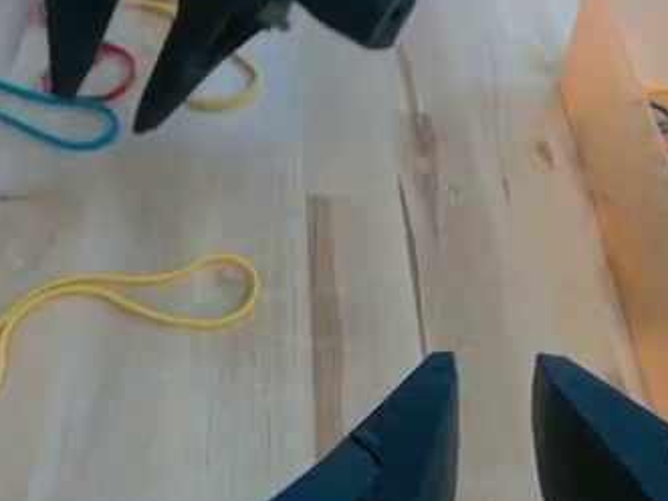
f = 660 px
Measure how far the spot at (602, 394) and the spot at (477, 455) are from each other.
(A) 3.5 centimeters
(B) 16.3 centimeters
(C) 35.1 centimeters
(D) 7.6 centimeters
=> (B)
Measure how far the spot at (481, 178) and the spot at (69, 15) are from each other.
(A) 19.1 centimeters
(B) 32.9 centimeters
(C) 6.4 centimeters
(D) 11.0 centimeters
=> (A)
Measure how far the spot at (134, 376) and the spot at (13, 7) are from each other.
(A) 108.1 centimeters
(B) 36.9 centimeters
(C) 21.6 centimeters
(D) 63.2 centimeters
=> (C)
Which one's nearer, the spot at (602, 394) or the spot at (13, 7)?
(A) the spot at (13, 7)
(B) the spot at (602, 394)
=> (B)
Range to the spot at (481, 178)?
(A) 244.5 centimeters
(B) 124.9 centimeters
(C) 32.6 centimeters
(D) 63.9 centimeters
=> (C)
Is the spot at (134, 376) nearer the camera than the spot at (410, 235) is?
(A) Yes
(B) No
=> (A)
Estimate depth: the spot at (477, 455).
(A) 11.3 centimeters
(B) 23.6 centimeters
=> (B)
